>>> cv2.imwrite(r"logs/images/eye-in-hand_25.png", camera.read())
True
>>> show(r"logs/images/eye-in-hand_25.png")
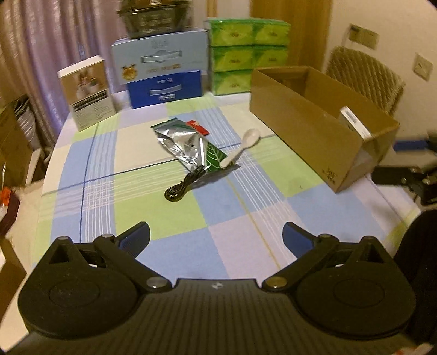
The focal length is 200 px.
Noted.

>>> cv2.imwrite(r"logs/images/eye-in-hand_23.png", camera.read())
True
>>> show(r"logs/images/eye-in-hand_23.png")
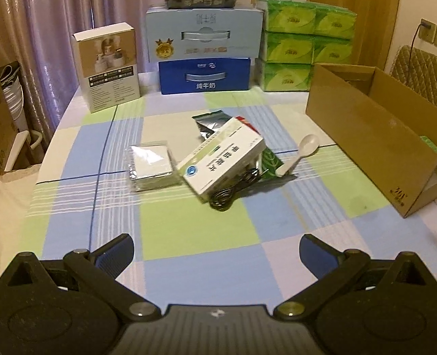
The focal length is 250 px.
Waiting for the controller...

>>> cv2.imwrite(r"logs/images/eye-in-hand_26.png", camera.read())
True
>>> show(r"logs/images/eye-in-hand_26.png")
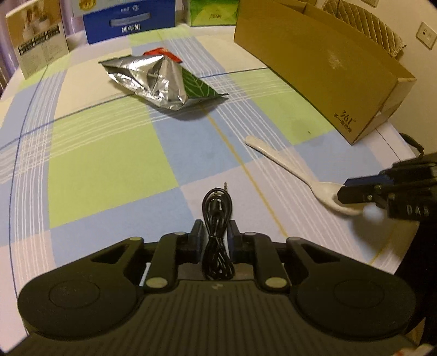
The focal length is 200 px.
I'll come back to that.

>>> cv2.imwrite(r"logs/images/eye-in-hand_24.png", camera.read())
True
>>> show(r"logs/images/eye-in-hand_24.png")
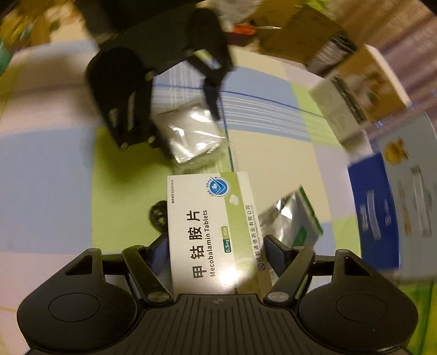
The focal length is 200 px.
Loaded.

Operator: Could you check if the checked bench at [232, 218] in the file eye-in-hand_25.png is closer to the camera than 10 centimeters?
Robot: no
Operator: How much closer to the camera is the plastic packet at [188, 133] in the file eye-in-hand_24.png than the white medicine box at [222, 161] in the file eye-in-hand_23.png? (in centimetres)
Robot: 15.6 centimeters
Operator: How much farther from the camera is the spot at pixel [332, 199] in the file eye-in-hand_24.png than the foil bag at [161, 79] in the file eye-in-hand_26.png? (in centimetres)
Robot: 7.4 centimeters
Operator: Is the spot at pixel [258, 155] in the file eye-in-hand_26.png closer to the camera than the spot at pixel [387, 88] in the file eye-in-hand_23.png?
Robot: yes
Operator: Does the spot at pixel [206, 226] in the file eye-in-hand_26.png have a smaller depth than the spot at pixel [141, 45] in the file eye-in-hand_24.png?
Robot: no
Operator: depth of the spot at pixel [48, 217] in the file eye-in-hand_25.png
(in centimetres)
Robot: 30.3 centimeters
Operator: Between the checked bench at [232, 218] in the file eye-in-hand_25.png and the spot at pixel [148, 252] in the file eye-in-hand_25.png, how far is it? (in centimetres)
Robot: 14.2 centimeters
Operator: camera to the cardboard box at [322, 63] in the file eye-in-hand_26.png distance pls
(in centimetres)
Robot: 23.7 centimeters
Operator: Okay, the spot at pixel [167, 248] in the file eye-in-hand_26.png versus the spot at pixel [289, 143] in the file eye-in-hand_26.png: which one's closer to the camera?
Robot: the spot at pixel [167, 248] in the file eye-in-hand_26.png
